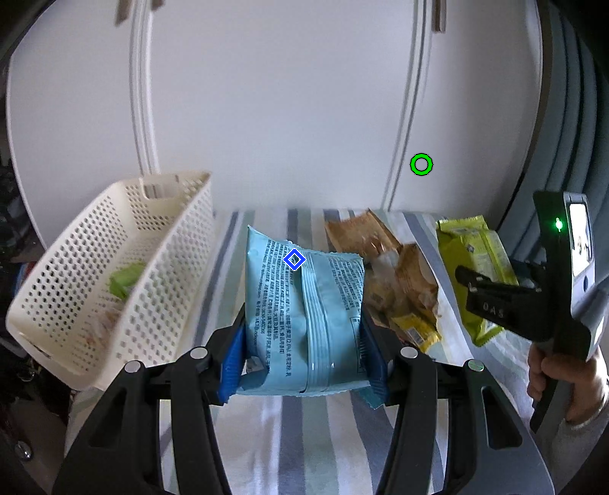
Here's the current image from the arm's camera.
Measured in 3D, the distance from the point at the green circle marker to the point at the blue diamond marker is 406mm.
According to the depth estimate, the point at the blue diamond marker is 111mm from the camera.
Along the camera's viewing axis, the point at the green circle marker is 393mm out.
